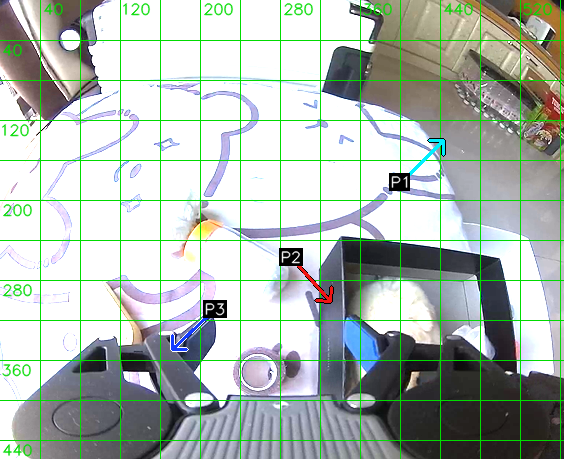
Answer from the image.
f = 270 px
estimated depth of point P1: 75.1 centimetres.
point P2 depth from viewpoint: 21.5 centimetres.
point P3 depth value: 8.1 centimetres.
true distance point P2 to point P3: 15.5 centimetres.
